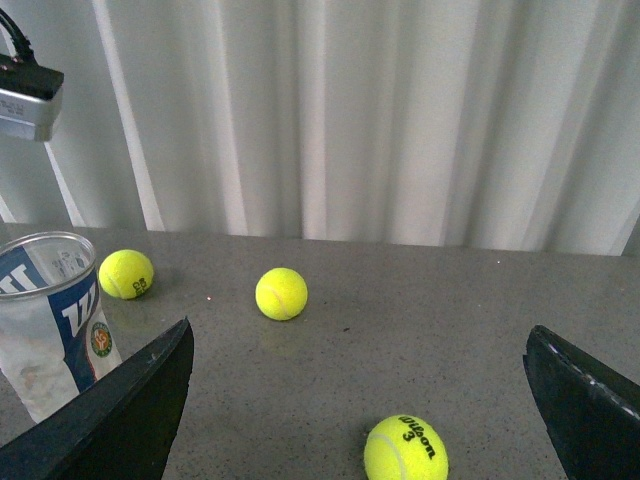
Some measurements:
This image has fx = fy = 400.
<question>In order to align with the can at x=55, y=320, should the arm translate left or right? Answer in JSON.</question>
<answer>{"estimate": "left"}</answer>
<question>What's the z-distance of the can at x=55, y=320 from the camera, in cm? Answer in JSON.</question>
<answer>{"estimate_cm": 24.7}</answer>
